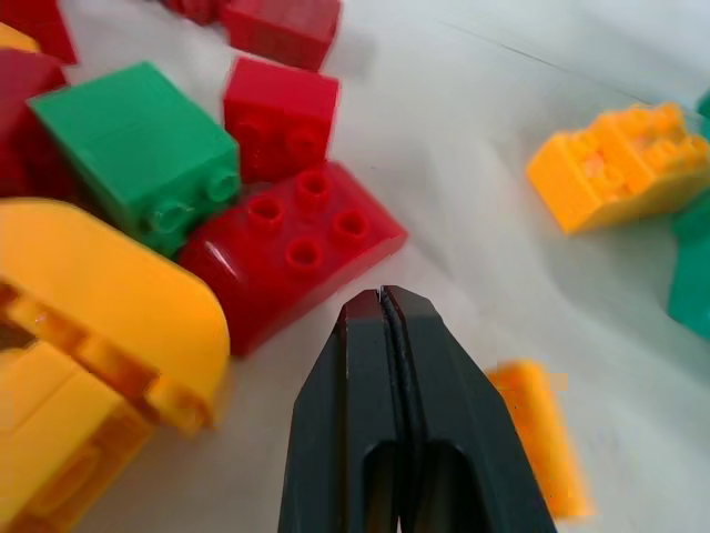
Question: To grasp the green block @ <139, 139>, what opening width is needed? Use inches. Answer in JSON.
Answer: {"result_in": 1.7}

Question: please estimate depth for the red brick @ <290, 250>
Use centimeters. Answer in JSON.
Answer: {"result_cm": 10.7}

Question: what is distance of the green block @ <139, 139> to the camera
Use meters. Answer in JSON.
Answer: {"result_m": 0.101}

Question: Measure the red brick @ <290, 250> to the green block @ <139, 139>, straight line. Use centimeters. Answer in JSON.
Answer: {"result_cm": 4.3}

